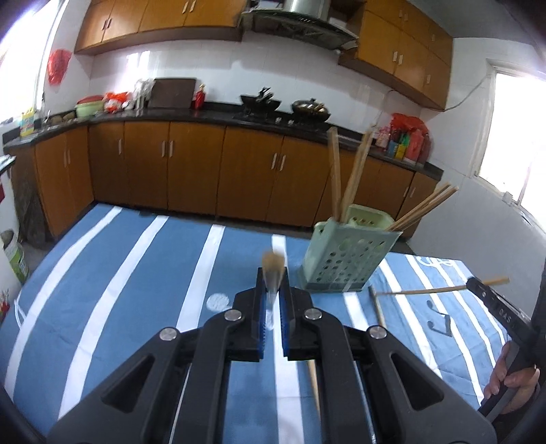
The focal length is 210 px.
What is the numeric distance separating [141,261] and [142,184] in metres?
1.335

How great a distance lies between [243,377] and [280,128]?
1325 mm

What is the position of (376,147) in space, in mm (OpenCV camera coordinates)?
(1044, -755, 1818)

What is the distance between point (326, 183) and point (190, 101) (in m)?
1.350

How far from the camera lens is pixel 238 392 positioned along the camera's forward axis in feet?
0.593

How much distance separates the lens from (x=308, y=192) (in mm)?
1524

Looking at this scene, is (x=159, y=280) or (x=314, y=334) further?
(x=159, y=280)

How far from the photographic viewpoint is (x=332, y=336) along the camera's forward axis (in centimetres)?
6.5

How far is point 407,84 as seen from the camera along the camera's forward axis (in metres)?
1.243

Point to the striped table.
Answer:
(119, 290)

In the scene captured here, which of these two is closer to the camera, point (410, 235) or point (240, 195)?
point (240, 195)

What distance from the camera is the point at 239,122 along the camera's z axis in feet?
3.996

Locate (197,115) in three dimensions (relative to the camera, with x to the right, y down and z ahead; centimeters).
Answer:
(-50.1, -71.9, 122.0)

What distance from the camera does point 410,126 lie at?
156.2cm

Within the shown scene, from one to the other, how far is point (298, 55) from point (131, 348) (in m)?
2.099

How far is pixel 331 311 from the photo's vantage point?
0.315m

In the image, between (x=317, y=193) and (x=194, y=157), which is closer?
(x=194, y=157)

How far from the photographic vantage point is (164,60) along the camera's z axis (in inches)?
51.23
